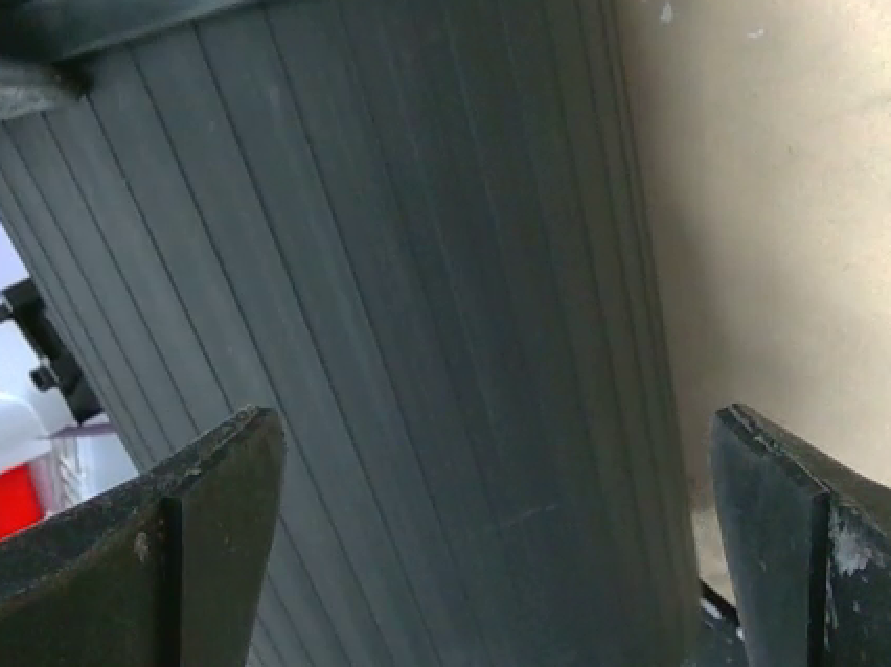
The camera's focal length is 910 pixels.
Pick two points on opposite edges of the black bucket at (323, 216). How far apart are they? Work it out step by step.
Real span: about 17.3 cm
Opposite edges: (93, 378), (658, 314)
Apparent span = sqrt((658 - 93)^2 + (378 - 314)^2) = 569 px
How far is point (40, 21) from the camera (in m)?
0.204
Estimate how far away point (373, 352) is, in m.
0.237
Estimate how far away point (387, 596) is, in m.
0.268
